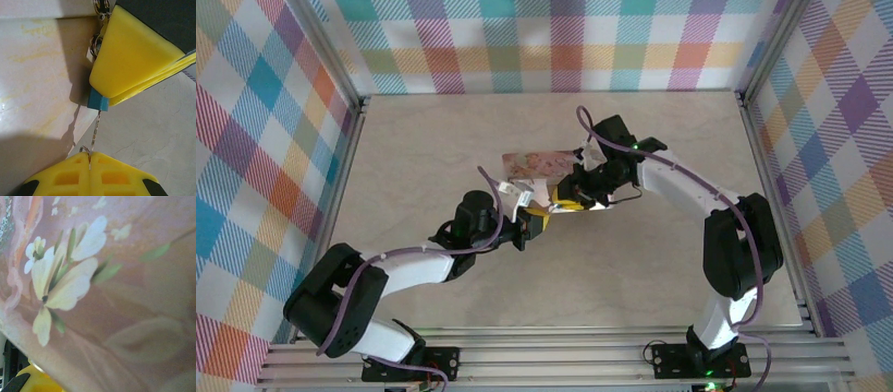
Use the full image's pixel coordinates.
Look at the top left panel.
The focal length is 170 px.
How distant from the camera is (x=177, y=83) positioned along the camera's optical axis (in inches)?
19.55

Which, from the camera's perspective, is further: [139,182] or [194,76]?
[194,76]

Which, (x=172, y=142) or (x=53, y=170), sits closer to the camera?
(x=53, y=170)

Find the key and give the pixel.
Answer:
(95, 127)

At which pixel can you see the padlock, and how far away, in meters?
(96, 101), 0.086 meters

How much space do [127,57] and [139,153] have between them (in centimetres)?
22.7

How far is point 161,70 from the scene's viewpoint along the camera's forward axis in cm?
7.2

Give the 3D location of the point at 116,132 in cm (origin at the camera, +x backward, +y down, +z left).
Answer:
(-27.2, 5.6, -2.9)

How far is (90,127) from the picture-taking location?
0.255 m

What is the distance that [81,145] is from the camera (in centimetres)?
22.7

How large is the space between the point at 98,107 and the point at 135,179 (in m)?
0.037

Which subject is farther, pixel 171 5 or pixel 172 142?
pixel 172 142

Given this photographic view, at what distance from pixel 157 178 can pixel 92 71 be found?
0.235m

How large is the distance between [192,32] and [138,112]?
27.2 centimetres

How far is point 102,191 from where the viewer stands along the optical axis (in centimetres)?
5.7

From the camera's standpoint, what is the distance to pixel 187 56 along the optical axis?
7.3 centimetres

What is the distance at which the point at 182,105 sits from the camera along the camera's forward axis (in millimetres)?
428

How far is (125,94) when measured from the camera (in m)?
0.091

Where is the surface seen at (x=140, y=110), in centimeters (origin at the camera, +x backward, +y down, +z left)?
(-33.5, 2.6, -8.4)
